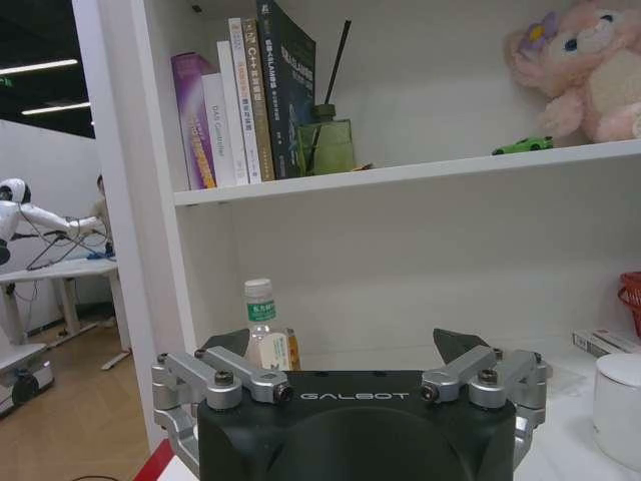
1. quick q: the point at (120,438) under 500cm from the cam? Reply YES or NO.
YES
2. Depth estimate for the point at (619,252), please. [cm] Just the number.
73.4
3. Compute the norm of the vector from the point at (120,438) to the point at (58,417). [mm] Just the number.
573
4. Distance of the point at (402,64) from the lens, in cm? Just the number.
72.6
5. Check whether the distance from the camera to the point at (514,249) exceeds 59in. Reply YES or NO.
NO
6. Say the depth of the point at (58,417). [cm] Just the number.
222.5
